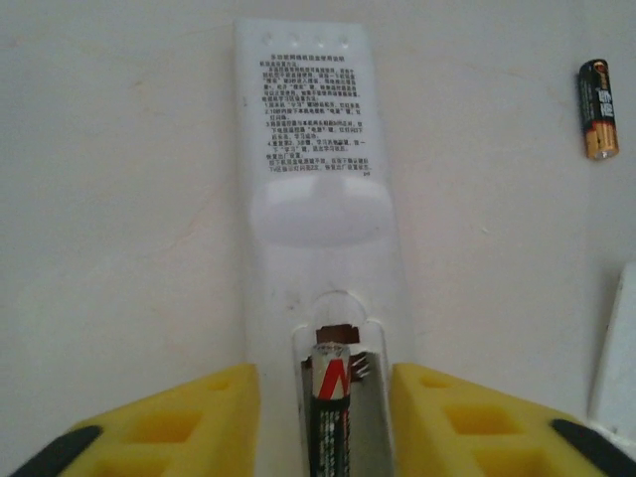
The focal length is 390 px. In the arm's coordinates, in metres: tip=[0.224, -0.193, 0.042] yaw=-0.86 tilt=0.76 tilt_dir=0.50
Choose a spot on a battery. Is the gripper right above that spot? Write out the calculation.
Battery: pixel (594, 91)
Where the gripper would land: (319, 381)
Offset right in the image ~ 0.123 m
Offset up in the image ~ 0.113 m
Image right, in the arm's axes = (cos(yaw), sin(yaw)) = (cos(-0.86), sin(-0.86)) = (0.652, -0.758)
Image up, in the arm's axes = (-sin(yaw), cos(yaw)) = (0.758, 0.652)
Move = offset right * image right + offset up * image up = 0.123 * (0.652, -0.758) + 0.113 * (0.758, 0.652) = (0.166, -0.020) m
New position = tip + move = (0.224, -0.193) + (0.166, -0.020) = (0.390, -0.213) m
Length of the move = sqrt(0.166**2 + (-0.020)**2) = 0.167 m
Lined up (within 0.02 m)? 0.167 >= 0.02, so no
